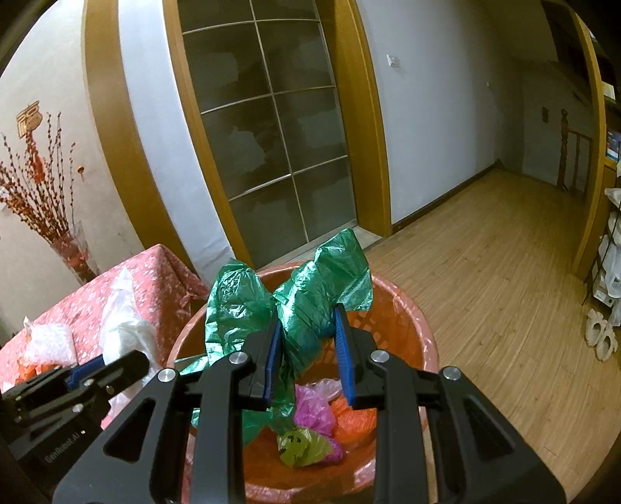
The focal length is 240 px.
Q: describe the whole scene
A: Black gripper jaws hold shiny green plastic over a round orange container with more colorful plastic inside. To the left is a table with a pink patterned cloth, with another gripper in front of it and a vase of dried red stems behind. A sliding door with dark glass panes and a wood-floored hallway are in the background.
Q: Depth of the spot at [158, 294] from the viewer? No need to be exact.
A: 33 centimeters.
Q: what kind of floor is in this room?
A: Light wood-look planks
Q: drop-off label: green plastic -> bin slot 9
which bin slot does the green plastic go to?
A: The green plastic goes to bin slot 9.
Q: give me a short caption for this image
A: Robot grippers handling crumpled plastic indoors
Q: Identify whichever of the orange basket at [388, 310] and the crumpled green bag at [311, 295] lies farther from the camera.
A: The orange basket.
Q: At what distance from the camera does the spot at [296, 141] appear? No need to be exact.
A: 132 centimeters.
